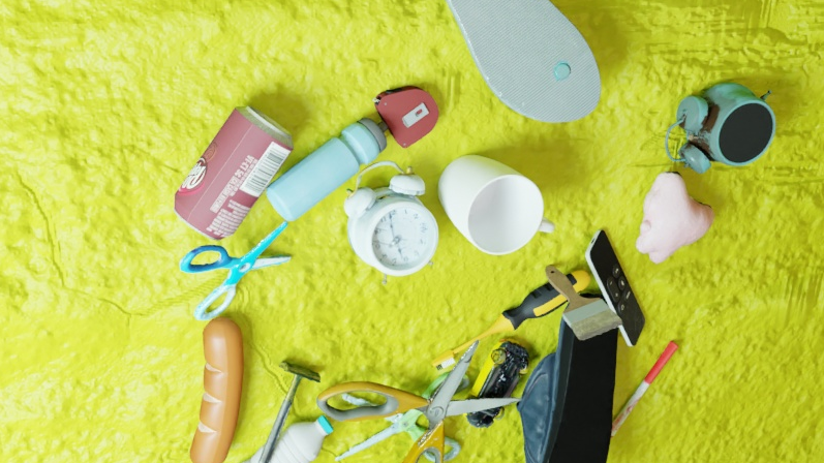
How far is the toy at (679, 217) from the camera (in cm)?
104.4
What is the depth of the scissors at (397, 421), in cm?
104.2
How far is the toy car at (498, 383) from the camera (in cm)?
105.1
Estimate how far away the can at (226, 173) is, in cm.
84.6
